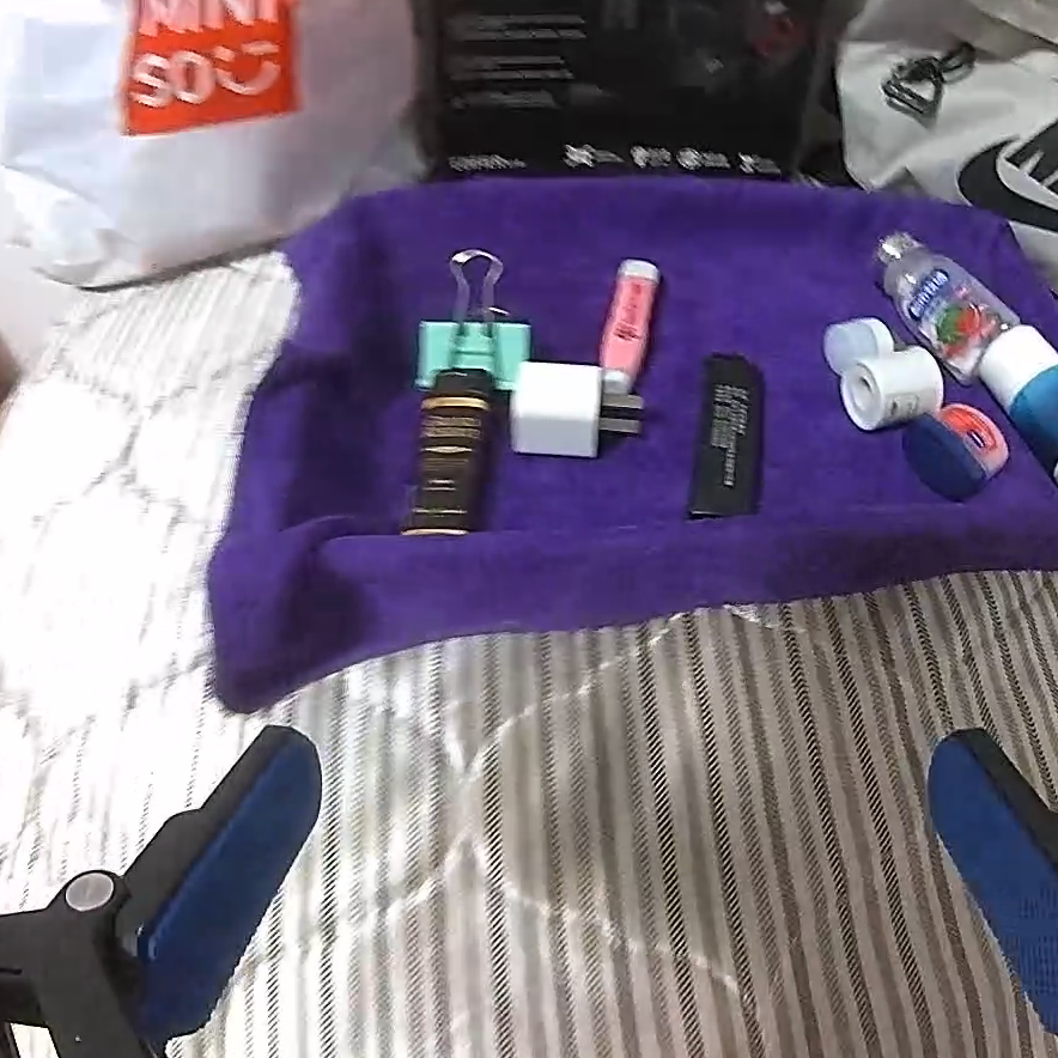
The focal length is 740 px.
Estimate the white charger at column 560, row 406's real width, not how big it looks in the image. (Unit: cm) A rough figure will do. 3 centimeters
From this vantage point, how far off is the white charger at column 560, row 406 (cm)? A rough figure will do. 24 centimeters
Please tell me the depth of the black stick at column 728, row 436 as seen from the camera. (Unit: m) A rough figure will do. 0.26 meters
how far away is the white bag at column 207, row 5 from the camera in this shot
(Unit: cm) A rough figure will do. 21 centimeters
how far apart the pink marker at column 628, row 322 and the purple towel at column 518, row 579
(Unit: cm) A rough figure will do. 13 centimeters
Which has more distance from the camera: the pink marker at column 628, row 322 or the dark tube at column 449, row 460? The pink marker
